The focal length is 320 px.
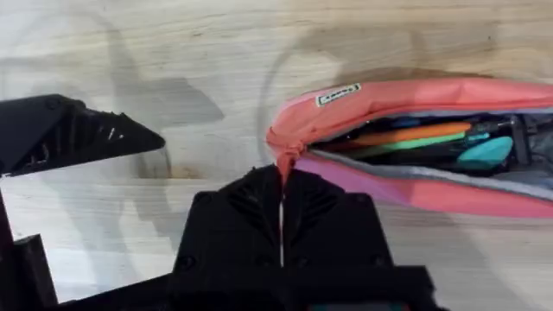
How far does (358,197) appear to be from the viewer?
146 millimetres

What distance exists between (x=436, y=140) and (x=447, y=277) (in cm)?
15.2

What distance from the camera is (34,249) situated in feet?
0.688

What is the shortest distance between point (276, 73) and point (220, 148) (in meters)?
0.095

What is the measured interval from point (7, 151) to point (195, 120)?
0.167 m

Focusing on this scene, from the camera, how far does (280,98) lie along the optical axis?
0.306 m

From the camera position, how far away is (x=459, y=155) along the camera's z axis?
0.841 ft

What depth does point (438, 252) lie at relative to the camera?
309 mm

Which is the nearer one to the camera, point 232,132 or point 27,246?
point 27,246

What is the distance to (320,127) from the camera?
23.0cm

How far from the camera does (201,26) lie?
0.306m

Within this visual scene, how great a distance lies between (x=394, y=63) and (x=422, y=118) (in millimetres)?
62

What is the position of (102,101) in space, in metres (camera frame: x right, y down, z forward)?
(-0.191, -0.053, 0.339)

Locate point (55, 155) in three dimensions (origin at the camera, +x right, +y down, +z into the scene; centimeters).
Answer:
(-13.4, 0.3, 18.8)

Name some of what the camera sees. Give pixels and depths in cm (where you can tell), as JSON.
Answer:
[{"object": "pink pencil pouch", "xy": [406, 137], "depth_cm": 25.4}, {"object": "small white label", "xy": [338, 93]}]

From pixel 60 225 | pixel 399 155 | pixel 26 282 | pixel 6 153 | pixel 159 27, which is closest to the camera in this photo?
pixel 6 153

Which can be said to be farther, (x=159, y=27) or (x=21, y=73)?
(x=21, y=73)

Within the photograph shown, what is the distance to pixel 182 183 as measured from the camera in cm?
34.2
